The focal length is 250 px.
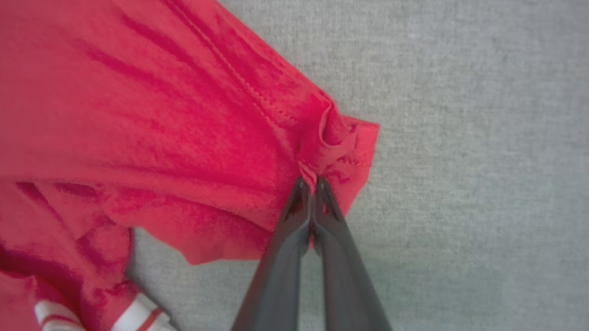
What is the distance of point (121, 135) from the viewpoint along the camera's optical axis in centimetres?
9.9

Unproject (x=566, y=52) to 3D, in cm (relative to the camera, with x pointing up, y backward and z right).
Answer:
(4.8, -9.2, 11.5)

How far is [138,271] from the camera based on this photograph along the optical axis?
0.373ft

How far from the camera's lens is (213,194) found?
0.319ft

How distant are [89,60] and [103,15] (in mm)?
19

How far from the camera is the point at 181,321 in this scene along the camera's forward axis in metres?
0.116

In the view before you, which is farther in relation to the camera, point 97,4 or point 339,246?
point 97,4

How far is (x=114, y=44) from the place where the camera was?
0.312 feet

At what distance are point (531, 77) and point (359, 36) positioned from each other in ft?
0.243

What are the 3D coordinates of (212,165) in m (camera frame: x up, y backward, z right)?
(0.000, -0.099, -0.033)

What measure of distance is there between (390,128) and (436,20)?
4.7 cm

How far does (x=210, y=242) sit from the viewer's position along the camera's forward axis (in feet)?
0.336

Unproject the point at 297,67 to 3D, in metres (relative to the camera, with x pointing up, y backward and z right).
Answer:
(0.040, -0.097, 0.001)

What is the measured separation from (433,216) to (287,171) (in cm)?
6.5

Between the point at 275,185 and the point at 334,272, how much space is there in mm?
43

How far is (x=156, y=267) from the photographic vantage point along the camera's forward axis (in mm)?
113

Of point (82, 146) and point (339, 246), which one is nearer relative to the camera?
point (339, 246)

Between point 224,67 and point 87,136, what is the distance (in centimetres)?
6.4

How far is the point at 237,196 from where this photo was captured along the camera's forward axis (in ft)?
0.318

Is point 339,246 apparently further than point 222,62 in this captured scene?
No

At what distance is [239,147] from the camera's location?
0.098m
